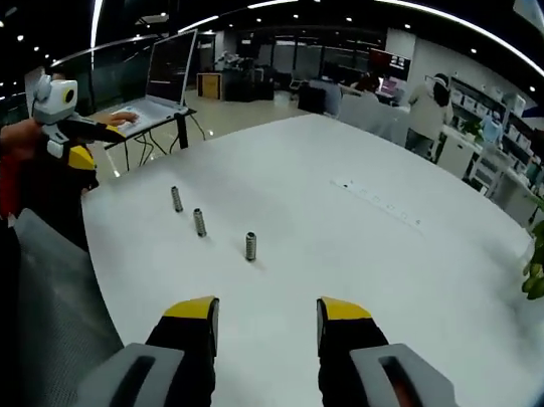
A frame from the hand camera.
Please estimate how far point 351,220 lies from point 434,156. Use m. about 2.63 m
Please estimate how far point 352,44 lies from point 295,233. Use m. about 5.62 m
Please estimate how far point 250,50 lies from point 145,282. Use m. about 5.98 m
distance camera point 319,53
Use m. about 4.31 m
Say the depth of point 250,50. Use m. about 4.55 m
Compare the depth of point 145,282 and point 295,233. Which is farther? point 295,233
